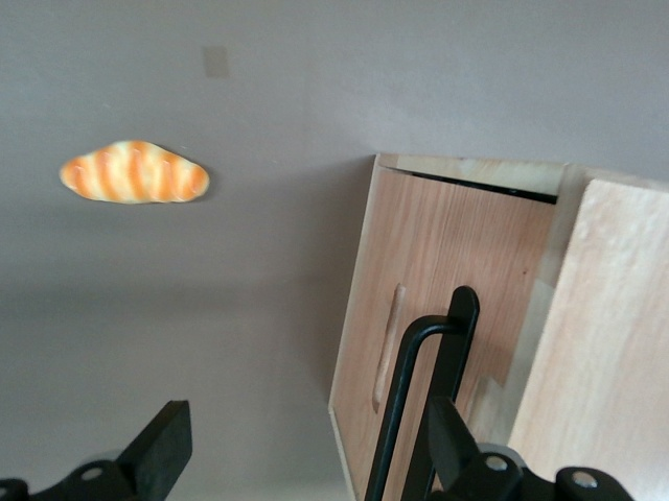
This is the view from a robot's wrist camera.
How far is the top drawer near [439, 325] from me, looking through this camera?
A: 85mm
B: 120mm
C: 236mm
D: 168mm
C
what depth is pixel [437, 77] at
A: 459mm
B: 236mm
A
Pixel [146, 175] is how far from the camera?
A: 51mm
B: 201mm
C: 398mm
D: 101mm
C
If you measured from the camera, would pixel [578, 285] or pixel [461, 379] be closer?
A: pixel [461, 379]
B: pixel [578, 285]
B
How far is pixel [557, 306] from me, looking through this camera?
A: 98mm
B: 293mm
C: 169mm
C
How far away does pixel [240, 366] sit from the point where this was shot?
A: 505mm
B: 243mm
A
Based on this photo, what's the distance between pixel [557, 306] and the top drawer near [439, 325]?
A: 38mm
B: 19mm
C: 77mm
C
